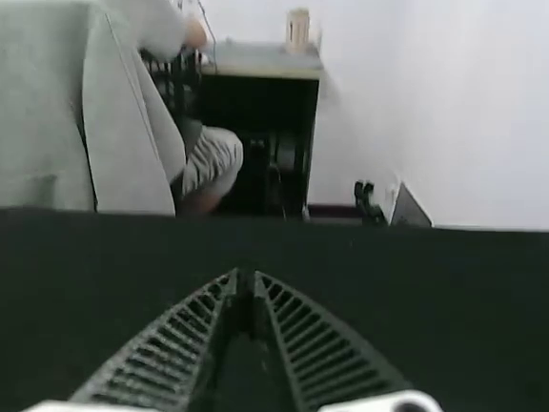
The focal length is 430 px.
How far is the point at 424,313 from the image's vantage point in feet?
1.103

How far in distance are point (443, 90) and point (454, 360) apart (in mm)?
777

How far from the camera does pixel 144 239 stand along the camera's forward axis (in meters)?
0.411

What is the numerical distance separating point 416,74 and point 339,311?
2.916 feet

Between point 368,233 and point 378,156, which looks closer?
point 368,233

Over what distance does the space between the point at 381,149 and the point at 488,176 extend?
546mm

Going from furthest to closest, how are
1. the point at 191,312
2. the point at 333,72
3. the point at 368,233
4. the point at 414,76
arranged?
the point at 333,72 → the point at 414,76 → the point at 368,233 → the point at 191,312

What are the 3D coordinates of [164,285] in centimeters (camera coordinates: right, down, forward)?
(-9.2, 6.6, 36.1)

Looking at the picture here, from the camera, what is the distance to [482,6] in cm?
80.2

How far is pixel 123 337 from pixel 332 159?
1.107 metres

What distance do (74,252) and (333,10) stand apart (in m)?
1.044

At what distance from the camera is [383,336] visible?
318 mm

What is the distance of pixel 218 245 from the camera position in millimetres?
405

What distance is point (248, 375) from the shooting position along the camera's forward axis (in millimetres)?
292

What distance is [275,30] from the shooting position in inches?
49.29

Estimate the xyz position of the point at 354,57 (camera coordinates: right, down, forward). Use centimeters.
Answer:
(22.5, -41.9, 122.5)

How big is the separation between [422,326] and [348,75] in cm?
103.6

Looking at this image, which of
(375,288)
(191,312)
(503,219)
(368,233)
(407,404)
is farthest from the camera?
(503,219)

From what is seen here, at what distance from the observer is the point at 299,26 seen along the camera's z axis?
120.9 cm

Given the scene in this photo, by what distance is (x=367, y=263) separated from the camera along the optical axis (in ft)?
1.265

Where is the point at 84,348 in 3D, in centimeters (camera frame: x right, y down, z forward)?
(-13.5, 10.1, 31.0)

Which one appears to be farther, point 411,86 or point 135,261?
point 411,86
